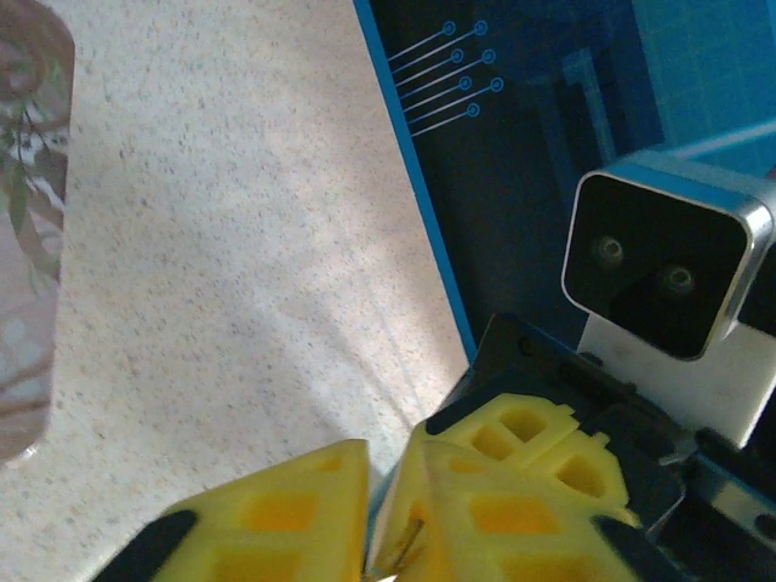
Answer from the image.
Before approaching the tin at <24, 243>, the arm must first move 13cm left and 1cm up.
Moving straight along its axis, the tool tip reaches the level of the tin at <24, 243> after 8cm.
The key at <412, 538> lies at roughly 10cm from the camera.
In my own camera frame, to point at the key at <412, 538> I have to go down.
